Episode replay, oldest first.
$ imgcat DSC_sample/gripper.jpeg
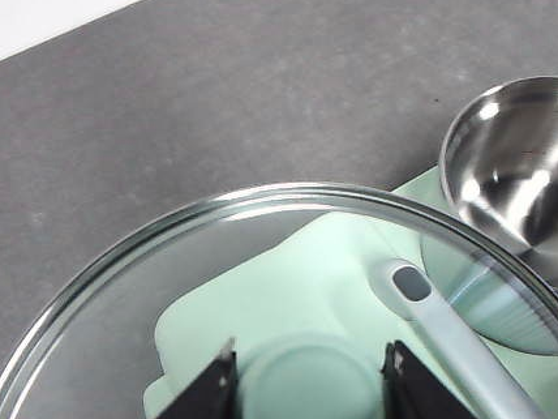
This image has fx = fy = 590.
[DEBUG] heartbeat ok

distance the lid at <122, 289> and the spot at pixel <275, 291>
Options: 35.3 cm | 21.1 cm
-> 21.1 cm
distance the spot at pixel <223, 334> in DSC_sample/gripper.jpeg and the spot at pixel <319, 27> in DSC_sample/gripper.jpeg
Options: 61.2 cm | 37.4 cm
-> 37.4 cm
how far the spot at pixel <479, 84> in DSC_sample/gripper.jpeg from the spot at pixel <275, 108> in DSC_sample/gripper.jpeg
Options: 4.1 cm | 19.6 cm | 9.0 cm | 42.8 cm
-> 19.6 cm
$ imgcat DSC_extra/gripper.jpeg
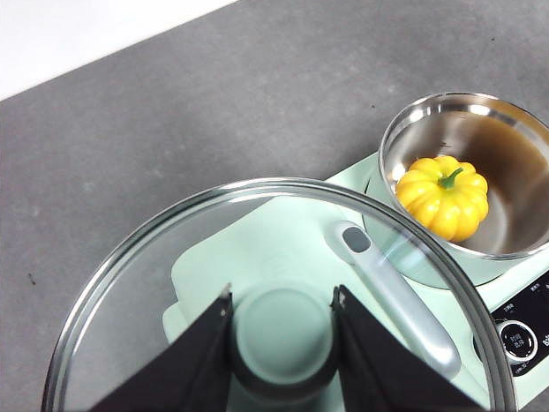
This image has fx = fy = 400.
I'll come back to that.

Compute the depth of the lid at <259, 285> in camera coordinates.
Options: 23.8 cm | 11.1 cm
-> 11.1 cm
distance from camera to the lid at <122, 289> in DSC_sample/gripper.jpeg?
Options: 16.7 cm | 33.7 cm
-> 16.7 cm
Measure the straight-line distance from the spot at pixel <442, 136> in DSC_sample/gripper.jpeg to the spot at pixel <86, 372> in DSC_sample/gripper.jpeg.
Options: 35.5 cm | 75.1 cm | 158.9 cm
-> 35.5 cm
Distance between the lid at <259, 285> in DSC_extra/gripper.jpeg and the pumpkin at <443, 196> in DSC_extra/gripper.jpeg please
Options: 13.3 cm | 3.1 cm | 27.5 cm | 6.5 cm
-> 27.5 cm
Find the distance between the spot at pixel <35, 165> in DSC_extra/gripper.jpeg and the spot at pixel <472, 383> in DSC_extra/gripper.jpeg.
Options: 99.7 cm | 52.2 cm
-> 52.2 cm
